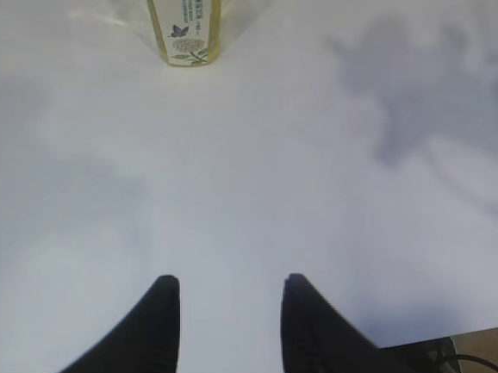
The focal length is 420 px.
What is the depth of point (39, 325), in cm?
38.8
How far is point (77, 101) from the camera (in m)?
0.42
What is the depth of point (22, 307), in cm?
39.0
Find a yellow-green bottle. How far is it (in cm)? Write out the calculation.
Pixel: (186, 25)
Opposite edges: (155, 33), (219, 33)
Span in pixels = 219 - 155 = 64 px
Real span ≈ 5.8 cm
Depth = focal length × real span / span in pixels = 420 × 5.8 / 64 = 38.1 cm
